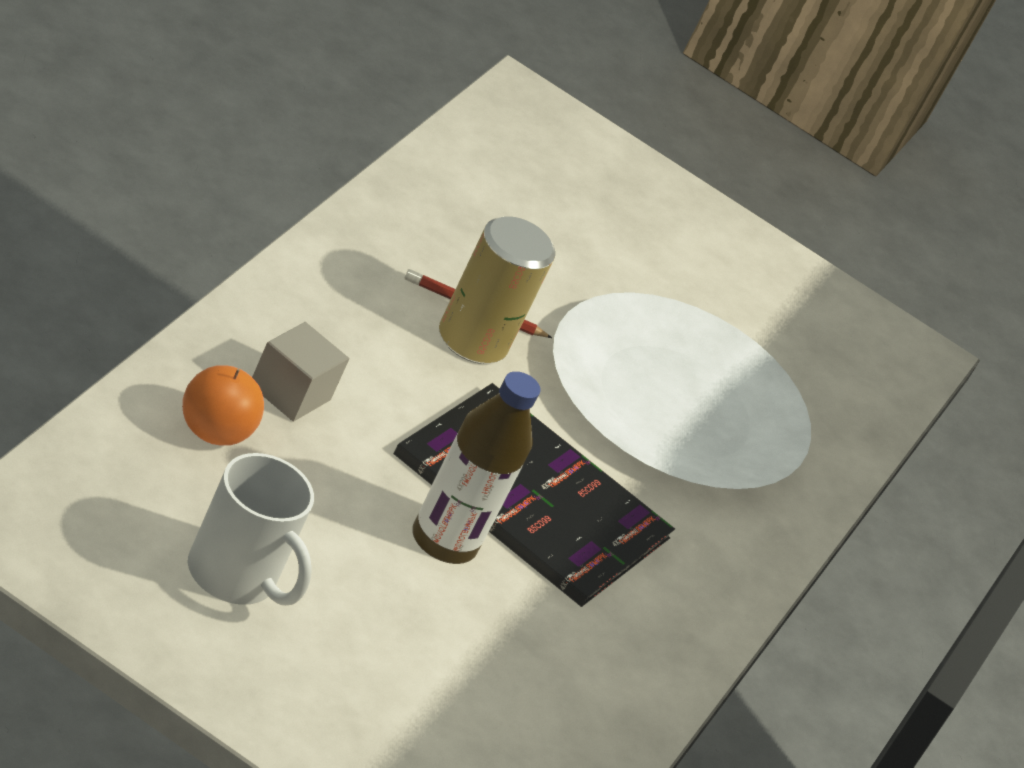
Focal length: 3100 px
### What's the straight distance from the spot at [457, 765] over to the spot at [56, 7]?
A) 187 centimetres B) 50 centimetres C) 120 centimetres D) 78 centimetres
A)

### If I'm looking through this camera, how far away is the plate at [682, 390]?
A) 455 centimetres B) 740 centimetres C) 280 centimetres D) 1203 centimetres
C)

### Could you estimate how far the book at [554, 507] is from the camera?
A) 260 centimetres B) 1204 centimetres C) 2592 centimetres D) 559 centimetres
A)

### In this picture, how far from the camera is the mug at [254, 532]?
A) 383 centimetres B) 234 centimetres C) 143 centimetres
B)

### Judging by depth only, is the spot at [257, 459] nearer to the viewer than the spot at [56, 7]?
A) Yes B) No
A)

